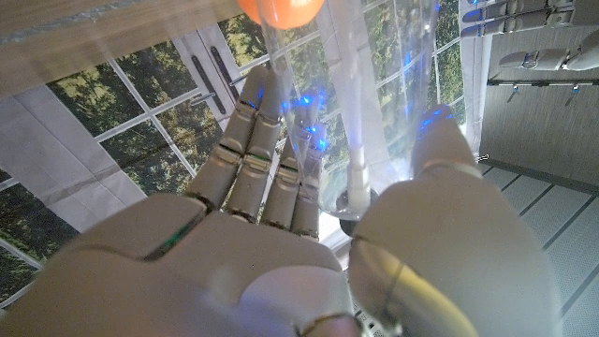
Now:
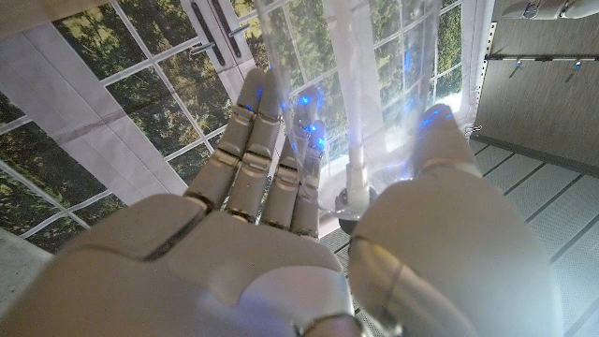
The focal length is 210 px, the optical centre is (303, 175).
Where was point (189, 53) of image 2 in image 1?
[188, 104]
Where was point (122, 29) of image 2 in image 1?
[119, 86]
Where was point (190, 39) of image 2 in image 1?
[190, 91]
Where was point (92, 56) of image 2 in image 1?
[86, 114]
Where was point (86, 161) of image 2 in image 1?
[75, 220]
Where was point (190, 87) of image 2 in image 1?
[189, 137]
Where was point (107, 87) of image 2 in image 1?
[101, 143]
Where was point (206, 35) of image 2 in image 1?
[206, 85]
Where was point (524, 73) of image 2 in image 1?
[522, 97]
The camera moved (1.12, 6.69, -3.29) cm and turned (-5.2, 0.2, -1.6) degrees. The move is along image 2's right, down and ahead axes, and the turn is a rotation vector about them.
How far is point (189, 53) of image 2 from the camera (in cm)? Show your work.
Same point in image 1: (188, 104)
Lens distortion: small, but non-square pixels can throw off triangulation
Depth ≈ 49.6 cm
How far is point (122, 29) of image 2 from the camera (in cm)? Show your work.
Same point in image 1: (119, 86)
Lens distortion: small, but non-square pixels can throw off triangulation
Depth ≈ 43.7 cm
